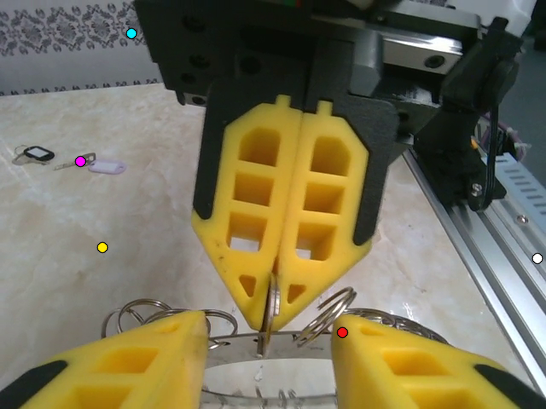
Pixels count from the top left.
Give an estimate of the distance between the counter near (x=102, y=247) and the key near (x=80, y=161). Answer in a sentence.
The 3D distance between the counter near (x=102, y=247) and the key near (x=80, y=161) comes to 0.161 m.
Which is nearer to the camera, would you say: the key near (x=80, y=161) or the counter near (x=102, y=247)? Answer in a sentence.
Between the counter near (x=102, y=247) and the key near (x=80, y=161), the nearer to the camera turns out to be the counter.
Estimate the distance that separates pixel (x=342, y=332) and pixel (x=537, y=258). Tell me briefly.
The distance separating pixel (x=342, y=332) and pixel (x=537, y=258) is roughly 0.323 m.
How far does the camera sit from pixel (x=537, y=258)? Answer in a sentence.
From the viewpoint of this photo, pixel (x=537, y=258) is 0.307 m away.
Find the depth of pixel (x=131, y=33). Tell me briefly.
Pixel (x=131, y=33) sits 0.589 m from the camera.
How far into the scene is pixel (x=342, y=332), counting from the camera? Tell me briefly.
In camera coordinates, pixel (x=342, y=332) has a depth of 0.083 m.
